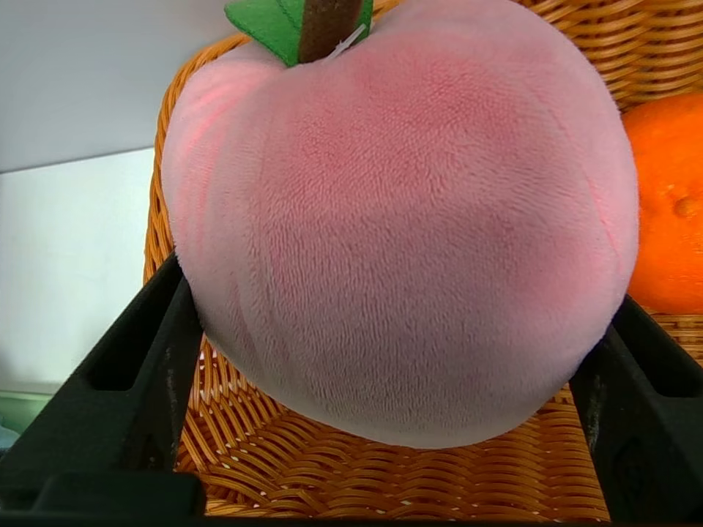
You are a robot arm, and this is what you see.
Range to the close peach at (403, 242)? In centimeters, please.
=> roughly 7.3 centimeters
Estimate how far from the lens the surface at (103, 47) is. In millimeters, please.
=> roughly 222 millimeters
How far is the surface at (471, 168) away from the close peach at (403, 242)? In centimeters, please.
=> roughly 1.5 centimeters
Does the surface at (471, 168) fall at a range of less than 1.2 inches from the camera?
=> no
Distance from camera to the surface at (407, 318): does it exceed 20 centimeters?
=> no
